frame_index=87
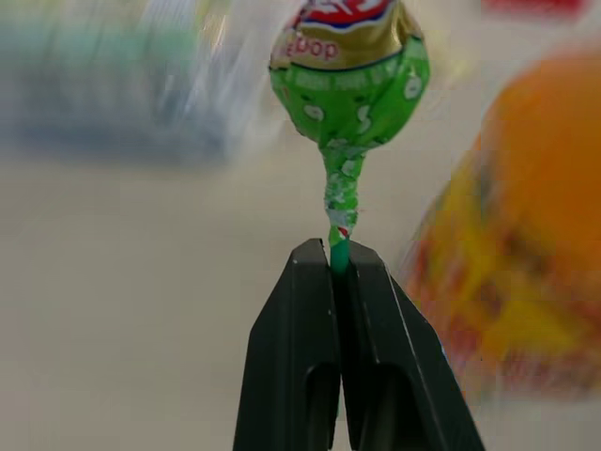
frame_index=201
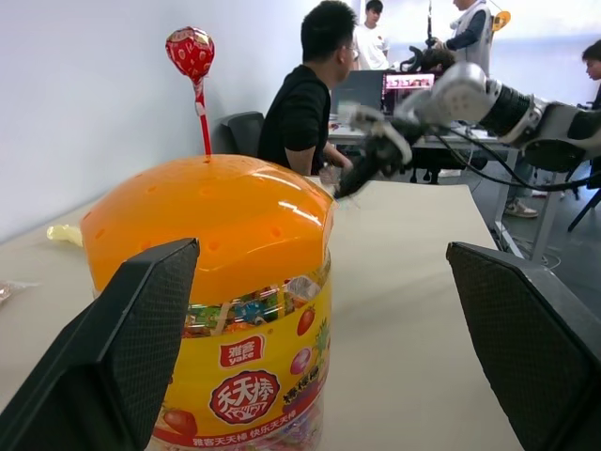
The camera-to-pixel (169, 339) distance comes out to 3.1 inches.
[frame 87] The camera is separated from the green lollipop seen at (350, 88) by 2.8 inches.
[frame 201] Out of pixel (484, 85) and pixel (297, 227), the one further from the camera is pixel (484, 85).
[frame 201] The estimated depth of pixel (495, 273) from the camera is 3.1 inches.
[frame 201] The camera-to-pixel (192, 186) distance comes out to 6.7 inches.
